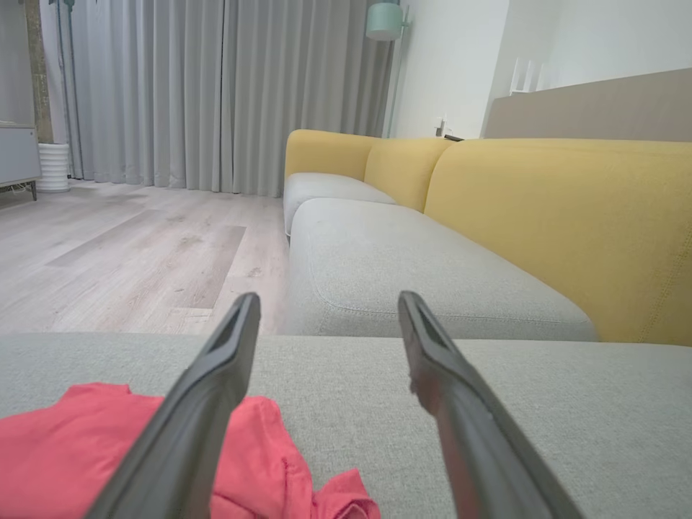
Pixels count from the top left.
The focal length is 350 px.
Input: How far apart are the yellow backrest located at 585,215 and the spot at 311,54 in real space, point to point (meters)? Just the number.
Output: 3.182
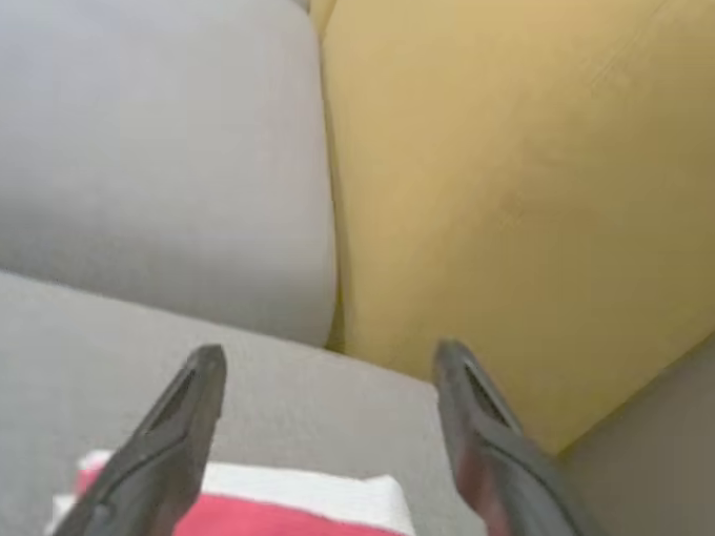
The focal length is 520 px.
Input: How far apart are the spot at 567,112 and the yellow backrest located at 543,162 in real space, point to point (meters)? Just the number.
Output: 0.036
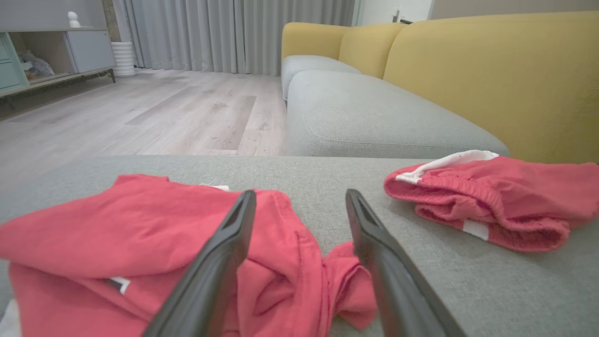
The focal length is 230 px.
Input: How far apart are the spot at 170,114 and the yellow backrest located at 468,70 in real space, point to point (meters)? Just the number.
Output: 1.663
